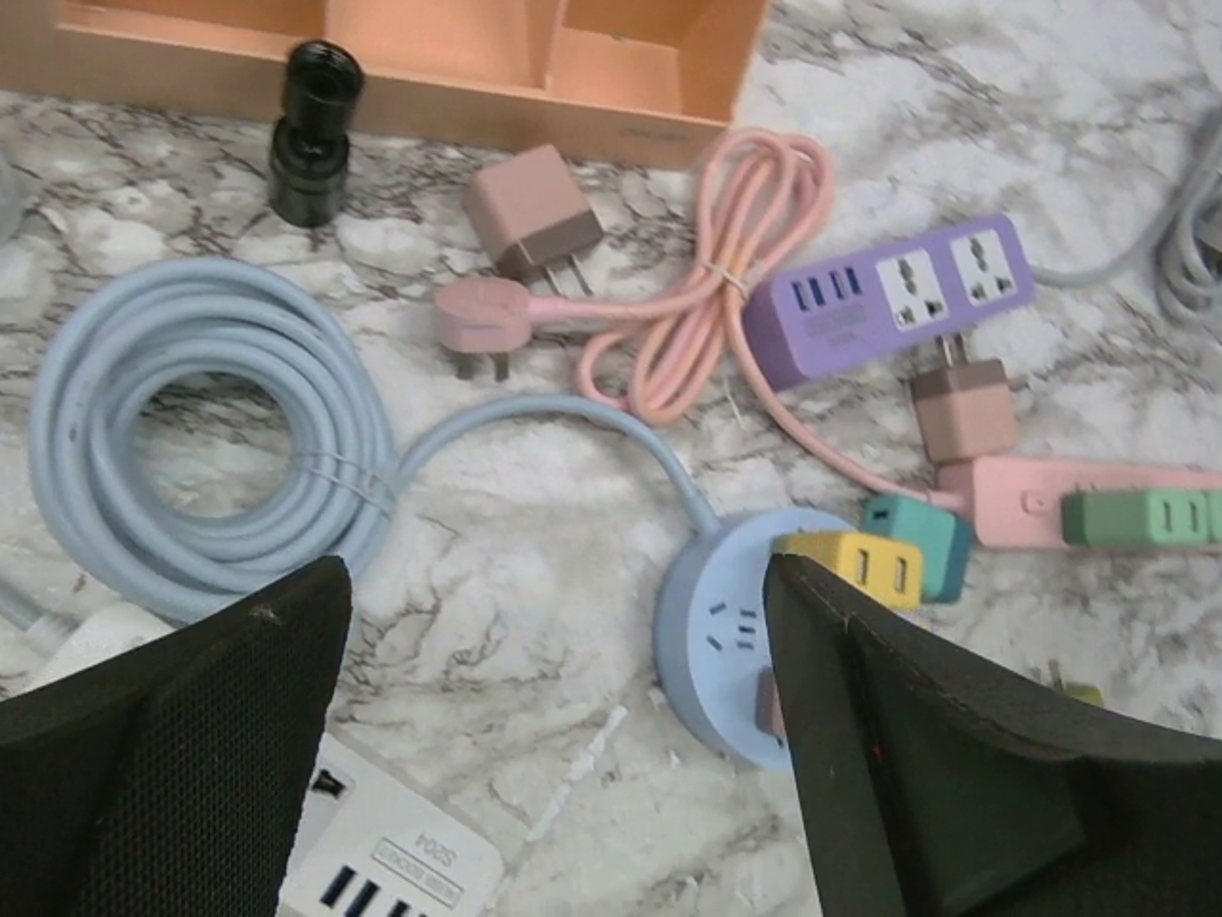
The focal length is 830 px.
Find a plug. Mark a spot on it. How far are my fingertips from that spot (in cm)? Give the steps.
Where the fingertips would meet: at (557, 571), depth ≈ 14.9 cm
Plug: at (957, 392), depth ≈ 39.3 cm
Ahead = object depth - fingertip depth = 39.3 - 14.9 = 24.4 cm
Right of the fingertips ≈ 17.9 cm
Down from the fingertips ≈ -5.5 cm
Straight-line distance = sqrt(ahead^2 + right^2 + down^2) = sqrt(24.4^2 + 17.9^2 + (-5.5)^2) = 30.8 cm
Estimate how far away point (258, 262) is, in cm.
30.6
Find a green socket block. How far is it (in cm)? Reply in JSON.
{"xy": [1110, 516], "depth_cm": 38.0}
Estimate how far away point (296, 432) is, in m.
0.278
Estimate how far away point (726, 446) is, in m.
0.372
